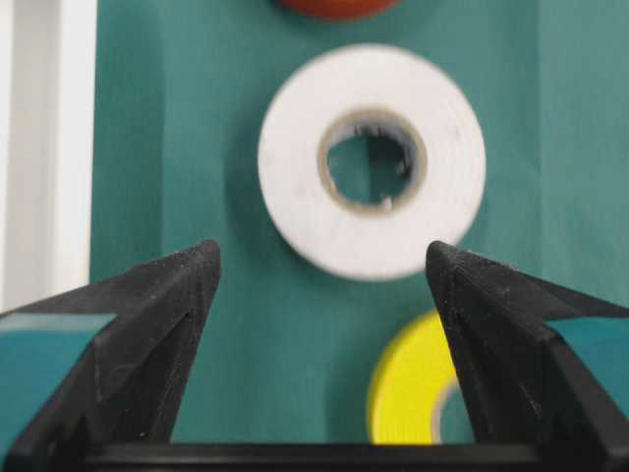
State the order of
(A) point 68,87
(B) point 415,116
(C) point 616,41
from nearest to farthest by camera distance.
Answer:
1. (A) point 68,87
2. (B) point 415,116
3. (C) point 616,41

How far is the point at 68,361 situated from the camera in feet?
0.30

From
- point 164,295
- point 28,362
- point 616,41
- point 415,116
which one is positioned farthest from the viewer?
point 616,41

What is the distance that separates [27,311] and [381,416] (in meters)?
0.12

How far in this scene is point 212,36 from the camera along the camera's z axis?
22.7cm

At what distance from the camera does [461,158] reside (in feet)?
0.68

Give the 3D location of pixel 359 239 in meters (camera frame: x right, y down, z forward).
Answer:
(0.018, 0.003, 0.205)

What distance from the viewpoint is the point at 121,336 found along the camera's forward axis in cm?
10.3

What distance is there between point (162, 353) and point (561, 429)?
0.08 meters

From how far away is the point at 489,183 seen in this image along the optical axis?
0.23m

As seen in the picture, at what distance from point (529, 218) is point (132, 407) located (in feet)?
0.52

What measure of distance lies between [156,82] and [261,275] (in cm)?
7.9

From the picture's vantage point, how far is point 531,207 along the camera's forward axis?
0.739ft

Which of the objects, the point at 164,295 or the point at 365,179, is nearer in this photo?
the point at 164,295

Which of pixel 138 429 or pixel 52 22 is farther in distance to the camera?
pixel 52 22

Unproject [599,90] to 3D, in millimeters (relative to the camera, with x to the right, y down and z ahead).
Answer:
(109, -52, 230)

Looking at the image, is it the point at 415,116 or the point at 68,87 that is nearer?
the point at 68,87

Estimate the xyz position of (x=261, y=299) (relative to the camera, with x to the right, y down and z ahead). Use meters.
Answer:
(-0.015, 0.024, 0.219)

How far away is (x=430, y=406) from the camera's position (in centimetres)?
20.0

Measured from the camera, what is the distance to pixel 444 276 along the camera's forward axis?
0.487 feet

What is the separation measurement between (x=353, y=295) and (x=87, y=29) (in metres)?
0.12

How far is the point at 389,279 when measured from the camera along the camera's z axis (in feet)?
0.73

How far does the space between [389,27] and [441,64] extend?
0.93 inches
